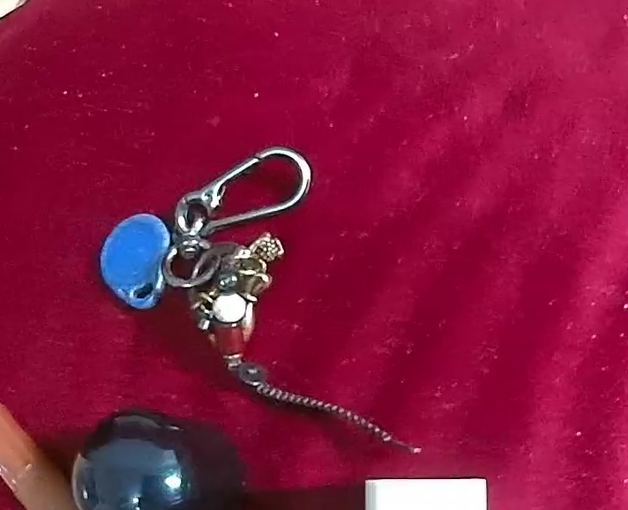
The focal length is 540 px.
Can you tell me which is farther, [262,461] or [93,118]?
[93,118]

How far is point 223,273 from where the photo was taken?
16.4 cm

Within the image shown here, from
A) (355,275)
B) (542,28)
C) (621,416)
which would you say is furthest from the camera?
(542,28)

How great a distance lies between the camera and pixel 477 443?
0.433ft

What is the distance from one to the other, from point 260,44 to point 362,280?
123 millimetres

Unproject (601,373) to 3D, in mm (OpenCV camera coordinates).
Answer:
(79, 31, 132)

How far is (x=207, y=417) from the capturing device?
0.152 metres

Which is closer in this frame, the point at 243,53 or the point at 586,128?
the point at 586,128

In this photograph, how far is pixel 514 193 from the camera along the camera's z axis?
0.536ft

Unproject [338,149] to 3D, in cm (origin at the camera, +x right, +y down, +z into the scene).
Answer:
(0.7, -3.6, 18.4)

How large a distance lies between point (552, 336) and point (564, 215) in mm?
41

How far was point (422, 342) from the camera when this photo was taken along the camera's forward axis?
148mm

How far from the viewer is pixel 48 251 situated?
199mm

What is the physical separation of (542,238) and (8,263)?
0.203 metres

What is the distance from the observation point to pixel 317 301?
16.1cm

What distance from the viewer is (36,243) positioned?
20.3 cm

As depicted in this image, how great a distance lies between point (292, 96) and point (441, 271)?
0.092m

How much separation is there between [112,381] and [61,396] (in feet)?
0.075

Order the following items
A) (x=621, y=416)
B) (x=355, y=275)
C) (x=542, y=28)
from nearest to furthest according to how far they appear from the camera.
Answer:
(x=621, y=416)
(x=355, y=275)
(x=542, y=28)

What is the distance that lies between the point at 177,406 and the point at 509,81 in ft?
0.524

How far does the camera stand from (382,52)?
204 mm

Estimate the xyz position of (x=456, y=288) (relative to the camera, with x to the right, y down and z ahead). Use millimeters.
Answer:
(41, 9, 153)
